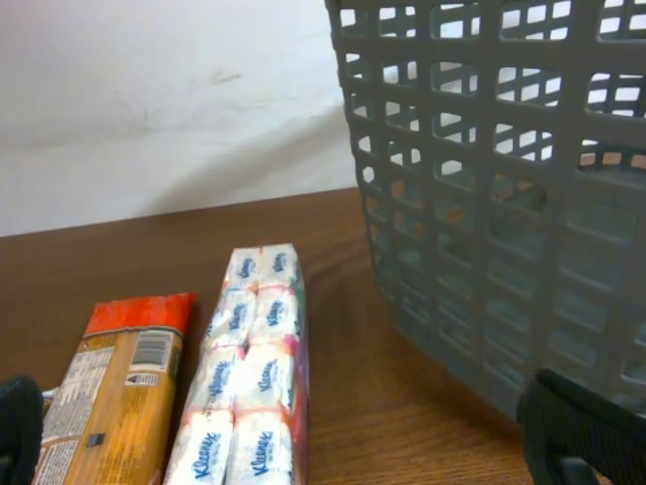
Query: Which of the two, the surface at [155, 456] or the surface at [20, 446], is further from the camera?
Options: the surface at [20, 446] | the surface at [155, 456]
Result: the surface at [155, 456]
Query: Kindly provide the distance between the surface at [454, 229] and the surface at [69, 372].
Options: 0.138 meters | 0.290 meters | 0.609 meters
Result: 0.290 meters
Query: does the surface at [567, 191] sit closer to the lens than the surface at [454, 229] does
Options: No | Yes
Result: Yes
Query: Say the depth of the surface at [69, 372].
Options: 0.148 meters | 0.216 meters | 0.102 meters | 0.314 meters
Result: 0.314 meters
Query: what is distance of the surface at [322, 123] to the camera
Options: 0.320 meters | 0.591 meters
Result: 0.591 meters
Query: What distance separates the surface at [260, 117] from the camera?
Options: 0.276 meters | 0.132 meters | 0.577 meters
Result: 0.577 meters
